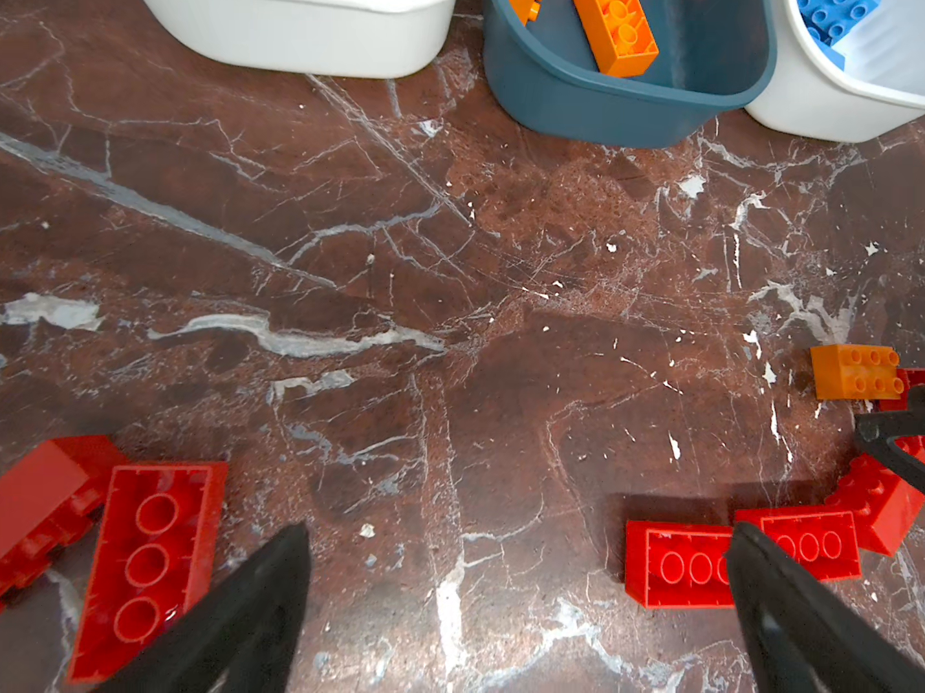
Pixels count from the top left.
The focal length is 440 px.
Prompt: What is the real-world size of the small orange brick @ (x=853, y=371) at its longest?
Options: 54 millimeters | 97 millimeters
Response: 54 millimeters

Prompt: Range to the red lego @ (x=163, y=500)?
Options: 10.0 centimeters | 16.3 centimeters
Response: 16.3 centimeters

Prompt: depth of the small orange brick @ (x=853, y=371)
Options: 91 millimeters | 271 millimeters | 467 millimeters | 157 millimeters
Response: 271 millimeters

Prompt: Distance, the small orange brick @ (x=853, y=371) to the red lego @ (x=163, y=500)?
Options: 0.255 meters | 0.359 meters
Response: 0.359 meters

